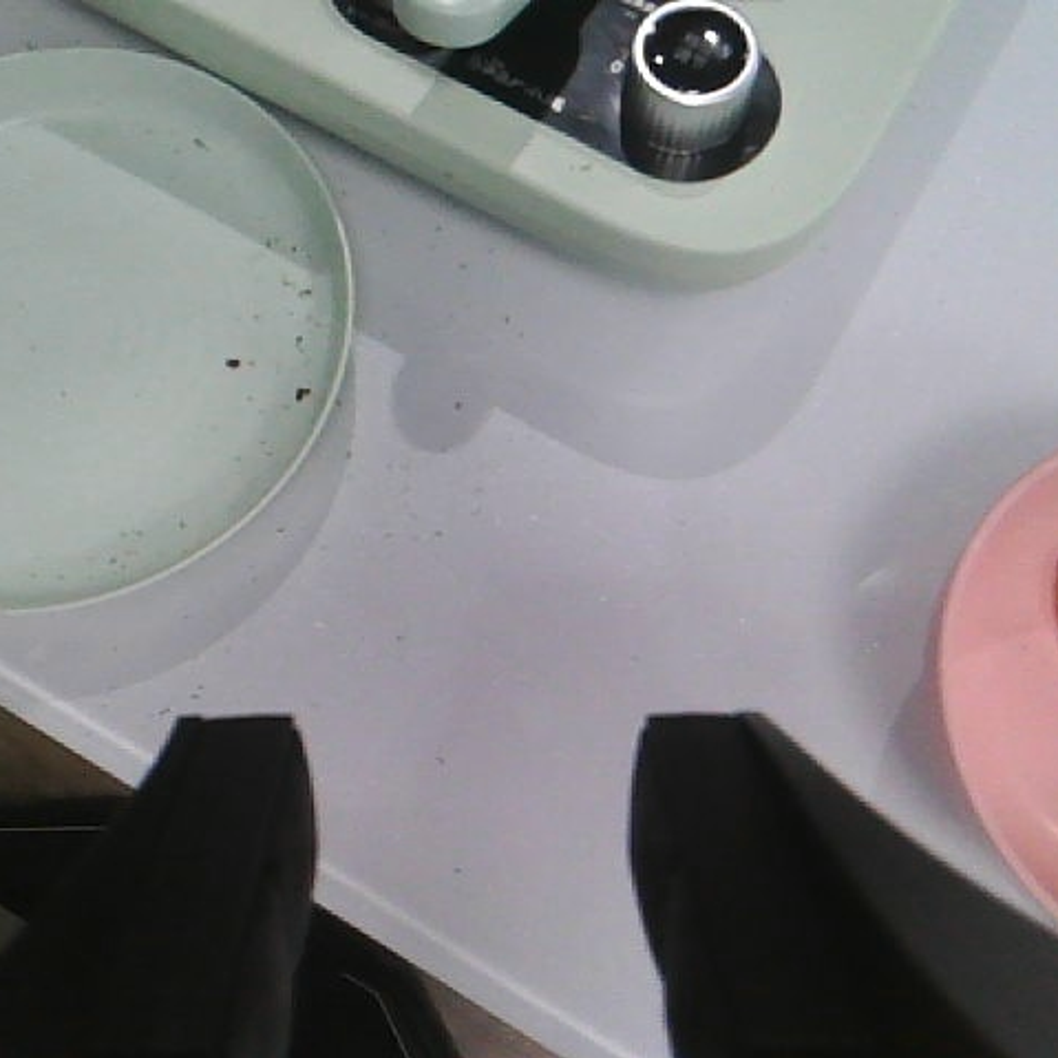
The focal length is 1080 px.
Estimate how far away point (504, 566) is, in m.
0.322
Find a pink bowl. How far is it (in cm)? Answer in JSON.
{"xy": [1054, 741], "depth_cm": 29.0}
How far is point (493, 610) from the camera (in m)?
0.318
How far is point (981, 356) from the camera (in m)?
0.333
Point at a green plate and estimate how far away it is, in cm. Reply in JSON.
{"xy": [47, 310], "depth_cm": 34.5}
